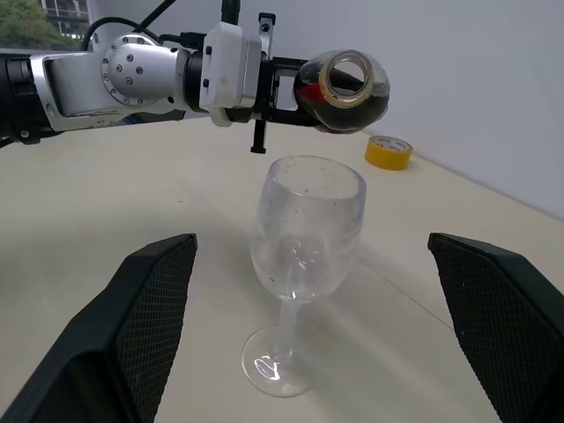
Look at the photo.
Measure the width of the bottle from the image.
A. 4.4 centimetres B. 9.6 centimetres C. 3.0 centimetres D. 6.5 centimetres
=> D. 6.5 centimetres
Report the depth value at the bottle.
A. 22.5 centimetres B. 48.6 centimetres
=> A. 22.5 centimetres
